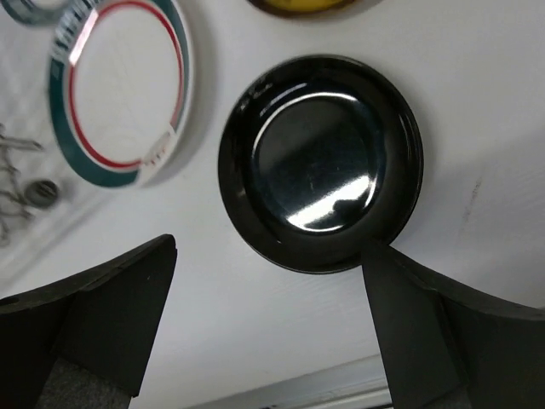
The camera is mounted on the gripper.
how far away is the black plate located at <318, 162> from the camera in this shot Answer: Depth: 9.5 in.
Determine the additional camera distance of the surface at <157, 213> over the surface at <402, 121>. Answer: The surface at <157, 213> is farther by 4.7 in.
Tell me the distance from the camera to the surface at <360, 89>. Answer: It's about 8.5 in away.
